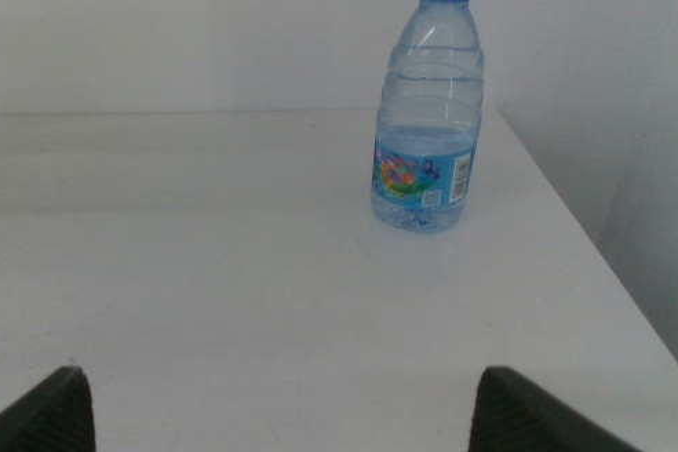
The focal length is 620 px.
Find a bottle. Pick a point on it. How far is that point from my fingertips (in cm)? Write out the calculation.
Where the fingertips would meet: at (284, 413), depth ≈ 11.9 cm
Bottle: at (432, 94), depth ≈ 38.4 cm
Forward = object depth - fingertip depth = 38.4 - 11.9 = 26.5 cm
Right of the fingertips ≈ 10.6 cm
Down from the fingertips ≈ -12.5 cm
Total distance = √(forward² + right² + down²) = √(26.5² + 10.6² + (-12.5)²) = 31.2 cm
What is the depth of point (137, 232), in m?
0.447
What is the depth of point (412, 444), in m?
0.294
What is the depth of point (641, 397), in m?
0.310
